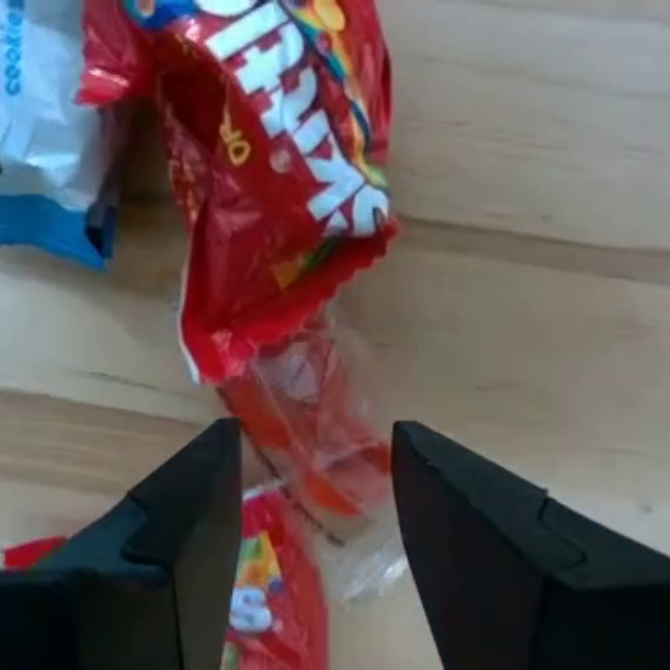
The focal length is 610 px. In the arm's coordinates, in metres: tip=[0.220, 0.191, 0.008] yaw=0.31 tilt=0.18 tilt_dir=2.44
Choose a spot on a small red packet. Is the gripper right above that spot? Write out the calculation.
Small red packet: at (261, 73)
Going straight down, the gripper lands at: (320, 419)
Error right in the picture ≈ -0.009 m
Error up in the picture ≈ 0.061 m
Picture right, in the arm's axes = (cos(yaw), sin(yaw)) = (cos(0.31), sin(0.31)) = (0.952, 0.305)
Picture up, in the arm's axes = (-sin(yaw), cos(yaw)) = (-0.305, 0.952)
Move = error right * picture right + error up * picture up = -0.009 * (0.952, 0.305) + 0.061 * (-0.305, 0.952) = (-0.027, 0.055) m
Target = tip + move = (0.220, 0.191) + (-0.027, 0.055) = (0.193, 0.246) m
Distance to move = sqrt((-0.027)^2 + 0.055^2) = 0.061 m
Lined up (within 0.02 m)? 0.061 >= 0.02, so no
